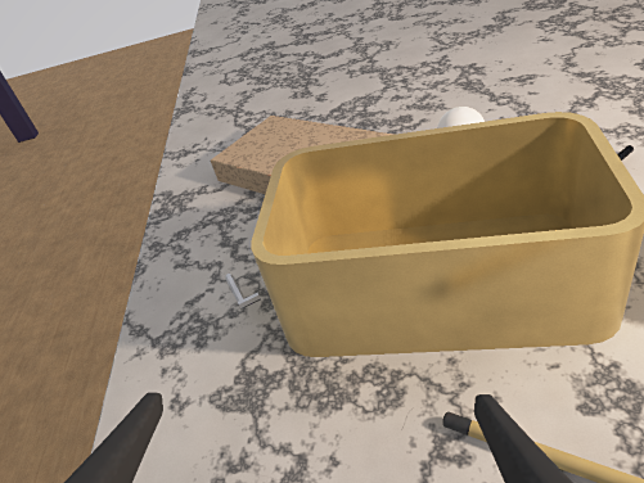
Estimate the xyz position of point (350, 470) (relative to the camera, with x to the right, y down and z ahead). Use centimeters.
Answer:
(1.4, 11.2, 24.9)

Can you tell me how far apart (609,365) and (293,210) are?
0.677ft

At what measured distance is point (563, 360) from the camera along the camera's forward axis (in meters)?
0.272

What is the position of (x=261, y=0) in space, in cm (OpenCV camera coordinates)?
(-12.0, -47.7, 100.7)

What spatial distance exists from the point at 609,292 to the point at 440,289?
8.1 centimetres

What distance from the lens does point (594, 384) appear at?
0.258 meters

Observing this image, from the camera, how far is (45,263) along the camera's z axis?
2.057 meters

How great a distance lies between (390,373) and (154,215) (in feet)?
0.933

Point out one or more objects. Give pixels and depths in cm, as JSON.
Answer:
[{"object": "hex key", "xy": [239, 294], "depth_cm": 35.5}, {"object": "pen", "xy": [608, 477], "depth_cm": 21.8}, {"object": "bin", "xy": [451, 203], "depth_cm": 35.9}]

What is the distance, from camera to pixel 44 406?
1476 mm

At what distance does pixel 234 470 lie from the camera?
10.28 inches

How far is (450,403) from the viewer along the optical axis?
26.6 centimetres

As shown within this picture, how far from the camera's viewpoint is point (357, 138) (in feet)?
1.477

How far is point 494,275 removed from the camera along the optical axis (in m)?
0.250

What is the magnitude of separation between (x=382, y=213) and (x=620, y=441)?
19.8 centimetres
